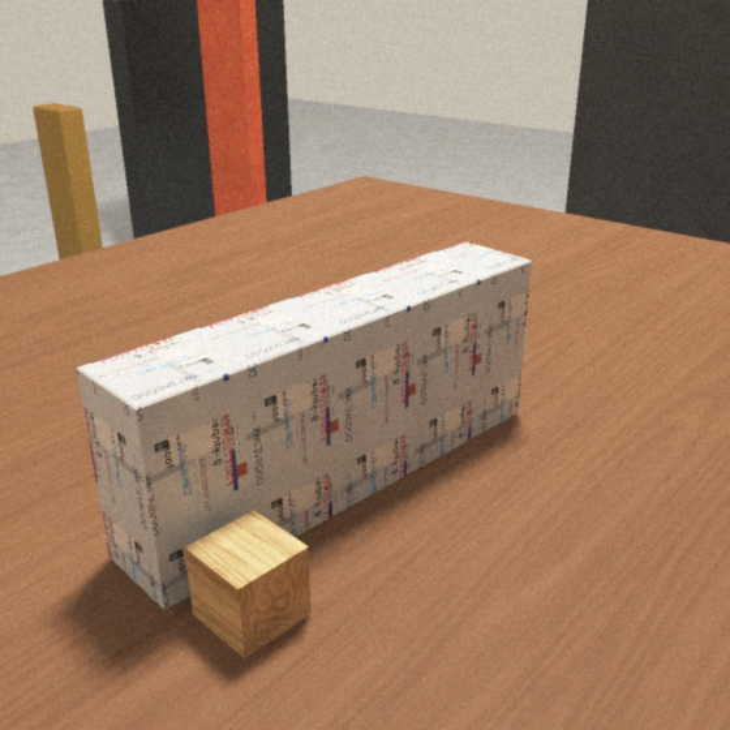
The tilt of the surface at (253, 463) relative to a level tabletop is 90 degrees.
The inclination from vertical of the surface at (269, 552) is 90 degrees.
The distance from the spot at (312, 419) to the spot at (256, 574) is 81 mm.
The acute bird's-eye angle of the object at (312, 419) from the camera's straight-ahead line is 47 degrees.
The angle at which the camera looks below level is 26 degrees.
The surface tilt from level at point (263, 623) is 90 degrees.
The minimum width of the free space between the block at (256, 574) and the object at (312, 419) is 9 mm.
